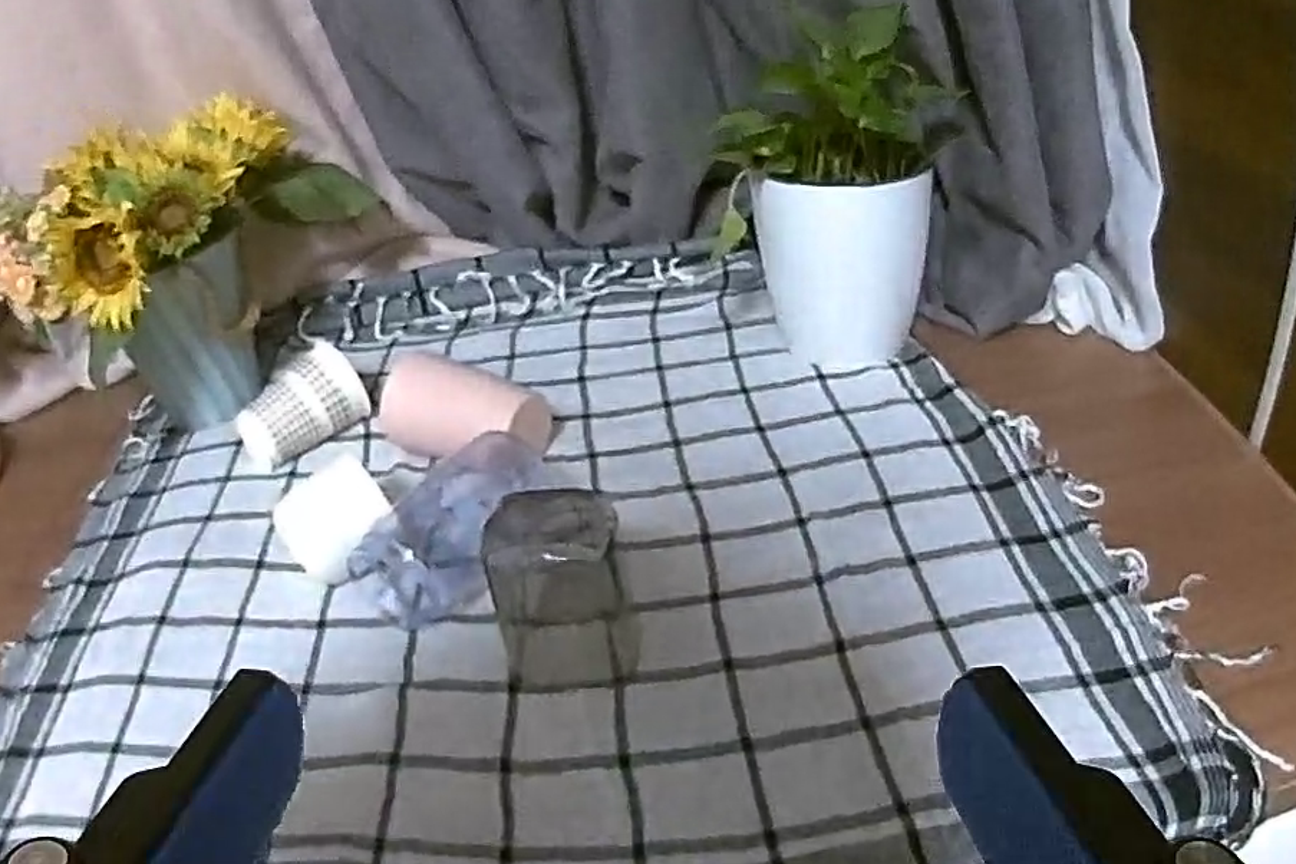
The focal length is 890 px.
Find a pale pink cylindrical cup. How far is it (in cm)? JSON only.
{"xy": [461, 411], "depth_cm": 59.7}
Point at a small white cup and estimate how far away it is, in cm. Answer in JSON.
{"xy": [332, 528], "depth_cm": 51.3}
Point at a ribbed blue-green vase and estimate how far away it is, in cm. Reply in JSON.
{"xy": [175, 282], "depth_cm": 64.1}
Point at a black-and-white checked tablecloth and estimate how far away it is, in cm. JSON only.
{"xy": [749, 597], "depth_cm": 48.7}
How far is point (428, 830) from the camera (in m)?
0.380
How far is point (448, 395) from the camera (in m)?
0.603
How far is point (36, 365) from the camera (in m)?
0.856
